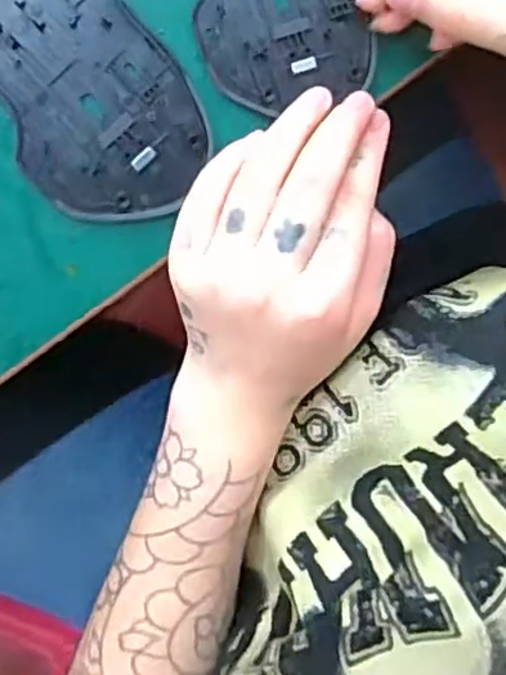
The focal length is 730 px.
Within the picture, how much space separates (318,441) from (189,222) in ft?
0.451

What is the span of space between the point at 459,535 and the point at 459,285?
4.66 inches

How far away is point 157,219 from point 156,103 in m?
0.048

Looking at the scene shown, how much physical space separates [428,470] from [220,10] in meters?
0.201

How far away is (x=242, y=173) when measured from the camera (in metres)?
0.278

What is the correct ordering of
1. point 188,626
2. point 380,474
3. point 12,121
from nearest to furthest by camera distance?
1. point 12,121
2. point 380,474
3. point 188,626

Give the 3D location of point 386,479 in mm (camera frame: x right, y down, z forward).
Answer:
(54, 55, 318)

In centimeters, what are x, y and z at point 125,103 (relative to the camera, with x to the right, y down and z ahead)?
(-5.2, -9.5, 28.1)

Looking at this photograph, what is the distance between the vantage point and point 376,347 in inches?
14.01

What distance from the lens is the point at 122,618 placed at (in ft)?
1.216

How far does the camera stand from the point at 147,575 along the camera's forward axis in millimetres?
366

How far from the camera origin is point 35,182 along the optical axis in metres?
0.288

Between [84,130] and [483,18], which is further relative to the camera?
[84,130]

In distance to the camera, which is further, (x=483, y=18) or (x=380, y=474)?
(x=380, y=474)

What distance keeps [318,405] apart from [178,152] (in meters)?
0.147

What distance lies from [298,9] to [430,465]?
0.191 metres

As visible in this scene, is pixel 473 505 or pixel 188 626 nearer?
pixel 473 505

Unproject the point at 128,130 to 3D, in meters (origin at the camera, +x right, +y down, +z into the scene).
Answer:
(-0.051, -0.085, 0.285)

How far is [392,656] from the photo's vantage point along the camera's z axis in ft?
0.872

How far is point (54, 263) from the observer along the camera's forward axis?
0.988ft

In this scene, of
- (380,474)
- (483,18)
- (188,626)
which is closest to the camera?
(483,18)

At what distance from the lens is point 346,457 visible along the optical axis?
35.6cm

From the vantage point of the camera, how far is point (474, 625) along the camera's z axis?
0.864ft
